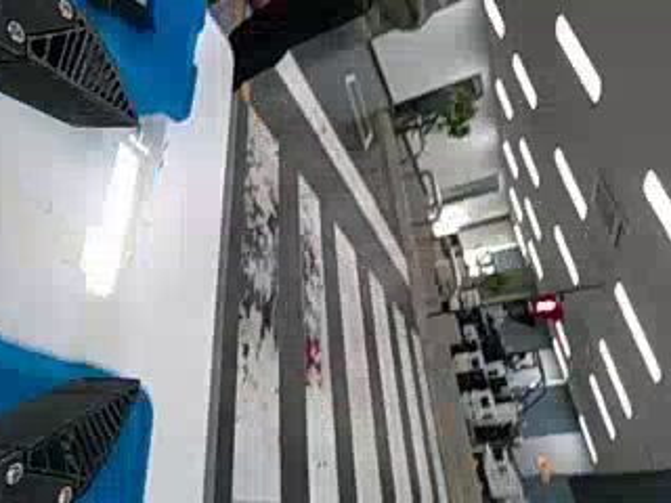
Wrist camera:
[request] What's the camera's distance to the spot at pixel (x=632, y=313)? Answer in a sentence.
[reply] The range from the camera to the spot at pixel (x=632, y=313) is 501.4 cm.
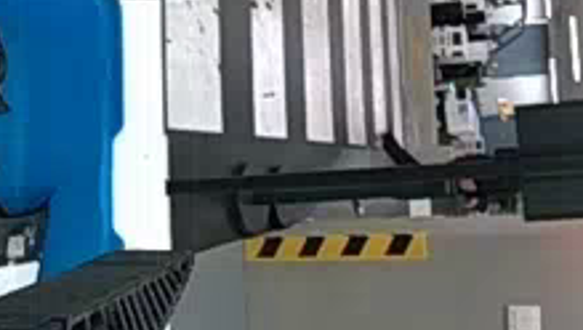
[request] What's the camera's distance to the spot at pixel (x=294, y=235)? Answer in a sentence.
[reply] The range from the camera to the spot at pixel (x=294, y=235) is 262.0 cm.
